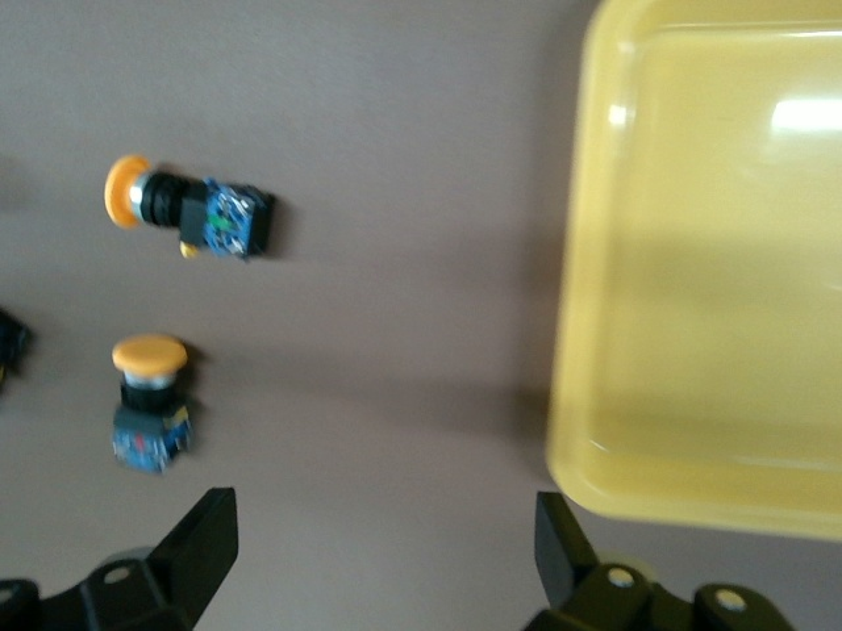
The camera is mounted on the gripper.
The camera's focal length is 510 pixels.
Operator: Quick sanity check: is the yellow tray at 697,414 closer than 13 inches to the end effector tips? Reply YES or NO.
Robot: YES
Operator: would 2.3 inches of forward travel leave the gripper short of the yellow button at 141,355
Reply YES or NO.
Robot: YES
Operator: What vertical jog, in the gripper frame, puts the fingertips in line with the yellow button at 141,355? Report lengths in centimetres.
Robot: Move 2.2 centimetres up.
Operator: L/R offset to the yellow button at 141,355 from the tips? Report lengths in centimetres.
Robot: Estimate: 15.3 centimetres left.
